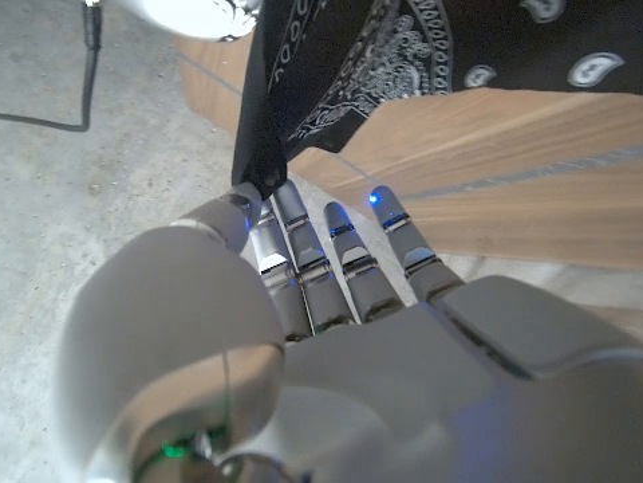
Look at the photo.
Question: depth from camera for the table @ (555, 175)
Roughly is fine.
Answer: 38 centimeters

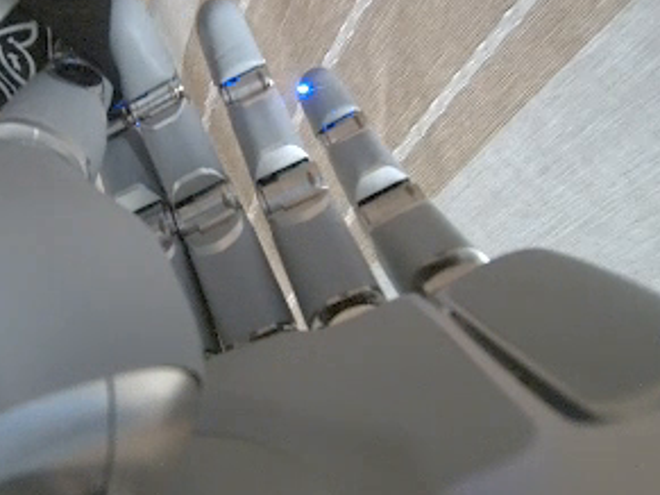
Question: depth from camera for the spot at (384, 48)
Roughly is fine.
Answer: 49 centimeters

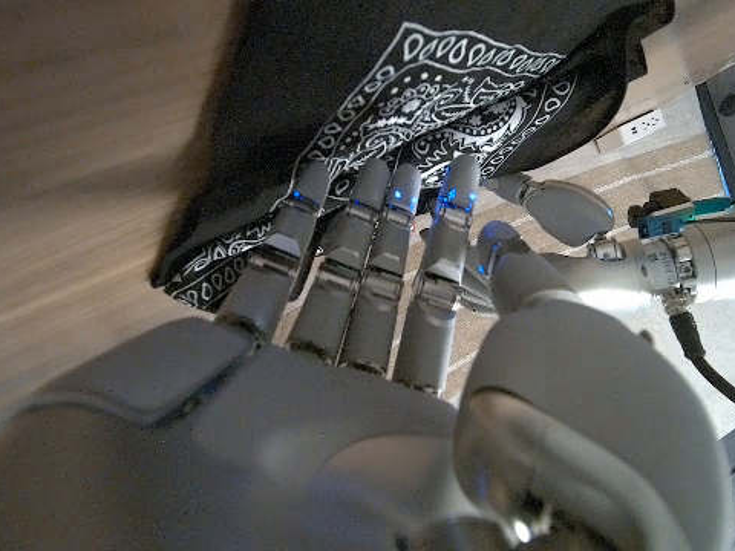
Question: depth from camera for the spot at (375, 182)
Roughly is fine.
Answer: 13 centimeters

